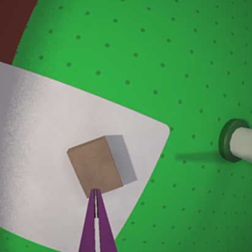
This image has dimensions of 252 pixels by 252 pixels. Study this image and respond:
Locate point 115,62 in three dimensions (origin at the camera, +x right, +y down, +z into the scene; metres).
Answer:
(-0.014, -0.102, 0.262)

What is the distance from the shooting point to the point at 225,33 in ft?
0.967

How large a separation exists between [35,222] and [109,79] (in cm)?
30.1

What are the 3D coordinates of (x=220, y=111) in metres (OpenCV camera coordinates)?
(0.190, -0.028, 0.310)

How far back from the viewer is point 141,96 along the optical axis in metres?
0.276

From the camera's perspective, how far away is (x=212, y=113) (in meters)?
0.306

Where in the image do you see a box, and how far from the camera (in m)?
(94, 166), 0.250 m

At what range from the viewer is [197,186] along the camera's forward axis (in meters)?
0.321

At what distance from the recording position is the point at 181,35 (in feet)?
0.909

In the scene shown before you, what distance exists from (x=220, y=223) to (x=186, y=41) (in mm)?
432

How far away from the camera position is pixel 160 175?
301 mm

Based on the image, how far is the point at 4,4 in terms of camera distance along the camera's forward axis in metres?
0.443

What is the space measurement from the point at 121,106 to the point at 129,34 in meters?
0.123

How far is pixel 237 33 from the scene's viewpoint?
30.1 centimetres

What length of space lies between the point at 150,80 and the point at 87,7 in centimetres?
16.7
